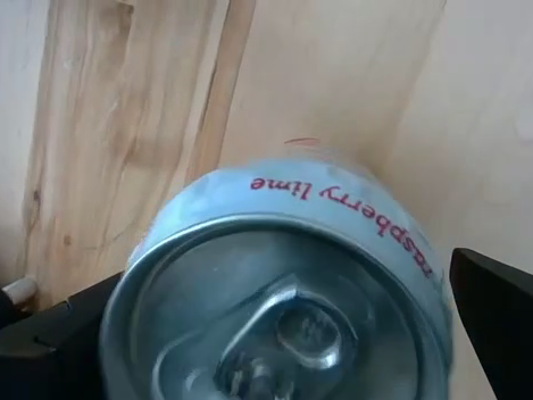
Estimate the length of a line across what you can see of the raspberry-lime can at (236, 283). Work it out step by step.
True size ≈ 6.3 cm
Edge pixels: (117, 283), (443, 283)
Size in pixels = 443 - 117 = 326 px
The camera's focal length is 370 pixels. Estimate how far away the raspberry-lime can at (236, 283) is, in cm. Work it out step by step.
Distance = focal length · true size / size in pixels = 370 · 6.3 / 326 = 7.2 cm
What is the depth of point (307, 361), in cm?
7.3
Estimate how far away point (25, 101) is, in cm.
19.1
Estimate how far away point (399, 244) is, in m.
0.069
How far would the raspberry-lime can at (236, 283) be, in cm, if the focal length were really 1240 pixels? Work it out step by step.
Distance = focal length · true size / size in pixels = 1240 · 6.3 / 326 = 24.0 cm
